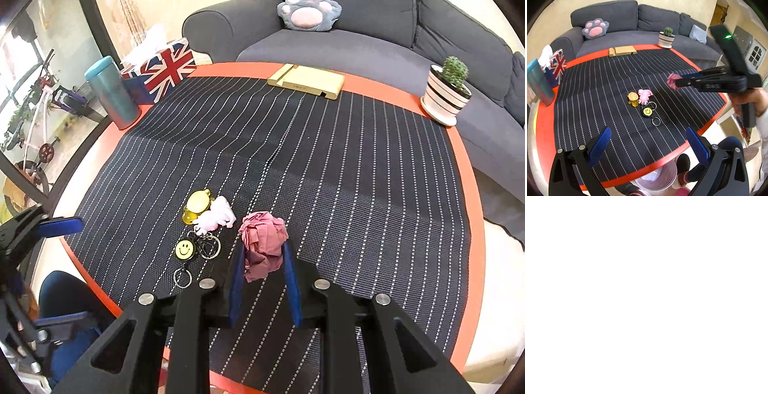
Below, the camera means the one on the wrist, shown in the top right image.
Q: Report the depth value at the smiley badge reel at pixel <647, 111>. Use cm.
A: 20.6 centimeters
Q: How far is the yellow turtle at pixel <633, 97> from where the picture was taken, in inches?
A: 8.7 inches
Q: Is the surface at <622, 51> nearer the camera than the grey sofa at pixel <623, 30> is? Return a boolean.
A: True
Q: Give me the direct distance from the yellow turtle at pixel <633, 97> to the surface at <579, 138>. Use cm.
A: 16.3 centimeters
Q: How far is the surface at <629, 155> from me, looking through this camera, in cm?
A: 15.3 centimeters
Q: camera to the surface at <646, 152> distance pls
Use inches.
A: 6.4 inches
